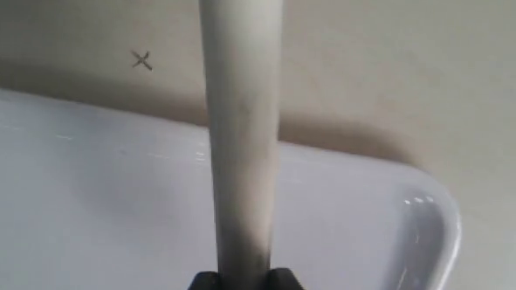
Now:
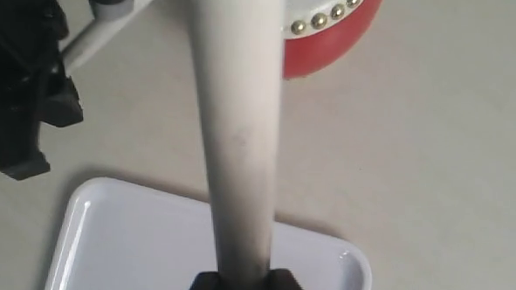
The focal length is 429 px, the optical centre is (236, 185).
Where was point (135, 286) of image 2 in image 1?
[29, 259]
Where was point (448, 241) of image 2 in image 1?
out of view
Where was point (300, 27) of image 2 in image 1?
out of view
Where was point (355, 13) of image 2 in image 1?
out of view
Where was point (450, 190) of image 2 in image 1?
out of view
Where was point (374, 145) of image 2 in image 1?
out of view
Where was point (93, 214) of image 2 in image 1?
out of view
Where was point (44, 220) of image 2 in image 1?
out of view
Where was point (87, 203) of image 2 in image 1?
out of view
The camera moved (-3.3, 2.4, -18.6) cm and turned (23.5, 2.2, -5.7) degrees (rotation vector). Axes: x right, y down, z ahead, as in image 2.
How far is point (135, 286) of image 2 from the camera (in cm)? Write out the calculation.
In image 1: (29, 259)
Lens distortion: small
Without the rotation = (29, 259) rotated by (-23.5, -2.2, 5.7) degrees = (-46, 442)
Parallax in x = -46 - 135 = -181 px
Pixels from centre = -46 - 236 = -282 px
Depth = (focal length × move right - pixels from centre × move ahead) / parallax = (429 × (-3.3) - (-282) × (-18.6)) / (-181) = (-1415.7 - 5245.2) / (-181) = -6660.9 / (-181) = 36.8 cm
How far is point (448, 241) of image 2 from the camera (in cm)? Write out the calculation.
In image 1: out of view, so can't triangulate
Depth ≈ 34.5 cm
